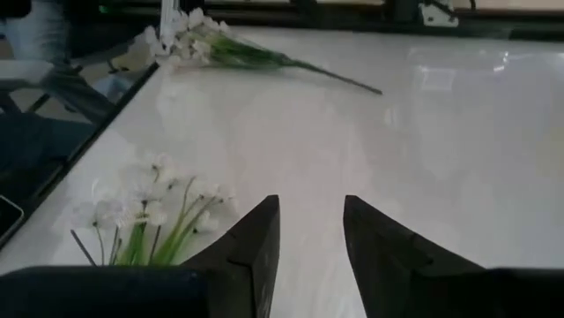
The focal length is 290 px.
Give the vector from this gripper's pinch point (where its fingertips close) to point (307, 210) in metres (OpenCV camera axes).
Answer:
(0.009, 0.028, 0.158)

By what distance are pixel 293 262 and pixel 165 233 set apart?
11.4cm

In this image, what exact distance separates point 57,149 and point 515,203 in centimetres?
83.7

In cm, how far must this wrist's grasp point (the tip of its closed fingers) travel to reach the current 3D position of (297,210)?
16.1

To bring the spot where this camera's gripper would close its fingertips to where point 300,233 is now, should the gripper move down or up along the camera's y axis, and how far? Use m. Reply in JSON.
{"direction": "down", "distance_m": 0.046}

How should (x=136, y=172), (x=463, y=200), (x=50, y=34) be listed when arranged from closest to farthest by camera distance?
1. (x=463, y=200)
2. (x=136, y=172)
3. (x=50, y=34)

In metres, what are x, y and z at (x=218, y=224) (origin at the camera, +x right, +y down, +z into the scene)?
(-0.062, 0.059, 0.264)

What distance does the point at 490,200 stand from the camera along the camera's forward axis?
26.4 centimetres

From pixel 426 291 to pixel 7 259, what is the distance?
1.125 feet

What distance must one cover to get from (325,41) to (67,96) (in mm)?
1136

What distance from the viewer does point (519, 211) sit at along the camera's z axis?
0.26 m

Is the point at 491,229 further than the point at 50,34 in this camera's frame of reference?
No

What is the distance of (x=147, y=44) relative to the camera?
1.496 feet

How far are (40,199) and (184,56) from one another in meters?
0.28

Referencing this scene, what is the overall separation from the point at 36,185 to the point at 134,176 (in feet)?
0.31

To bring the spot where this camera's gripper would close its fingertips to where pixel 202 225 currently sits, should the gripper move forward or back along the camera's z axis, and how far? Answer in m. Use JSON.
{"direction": "forward", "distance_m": 0.145}

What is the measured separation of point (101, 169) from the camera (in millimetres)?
315

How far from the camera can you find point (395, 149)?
0.31 m

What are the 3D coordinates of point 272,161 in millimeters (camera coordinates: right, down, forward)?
(-14, 1, 310)

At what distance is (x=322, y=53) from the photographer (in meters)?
0.45

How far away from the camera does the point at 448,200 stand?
0.874ft

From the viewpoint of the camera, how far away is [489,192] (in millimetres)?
270

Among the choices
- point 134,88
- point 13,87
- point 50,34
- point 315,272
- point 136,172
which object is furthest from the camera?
point 50,34

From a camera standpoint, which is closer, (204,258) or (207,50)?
(204,258)

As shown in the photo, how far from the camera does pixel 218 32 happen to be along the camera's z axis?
1.436ft

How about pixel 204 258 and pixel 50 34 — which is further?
pixel 50 34

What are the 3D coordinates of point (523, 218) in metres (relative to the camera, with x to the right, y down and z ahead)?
(0.210, 0.051, 0.250)
